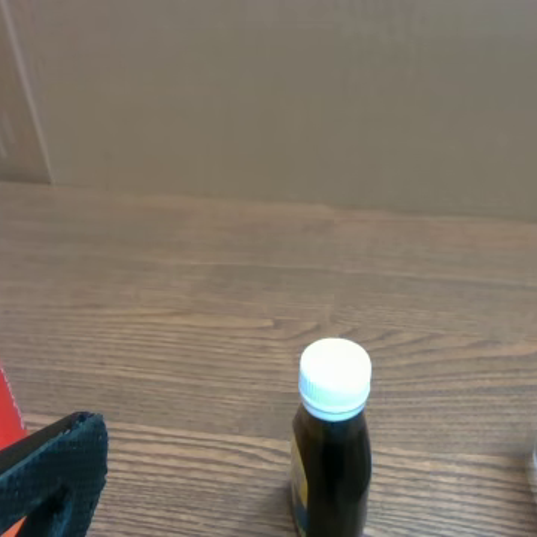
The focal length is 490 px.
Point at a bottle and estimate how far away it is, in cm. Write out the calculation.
Position in the image: (328, 440)
Edge pixels: (293, 437), (367, 437)
Apparent size = 367 - 293 = 74 px
True size ≈ 3.1 cm
Distance = focal length · true size / apparent size = 490 · 3.1 / 74 = 20.5 cm
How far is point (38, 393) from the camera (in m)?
0.32
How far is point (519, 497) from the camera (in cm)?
27.4
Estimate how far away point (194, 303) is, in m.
0.42
